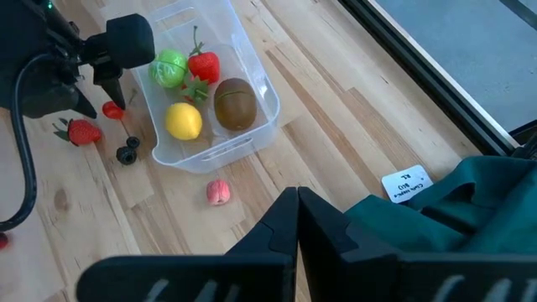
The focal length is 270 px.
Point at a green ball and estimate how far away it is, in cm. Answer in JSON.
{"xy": [169, 68], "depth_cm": 35.6}
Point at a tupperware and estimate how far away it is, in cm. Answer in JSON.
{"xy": [252, 137], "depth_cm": 32.5}
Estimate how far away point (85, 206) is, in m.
0.346
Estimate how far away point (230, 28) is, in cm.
42.3
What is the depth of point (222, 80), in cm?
39.3
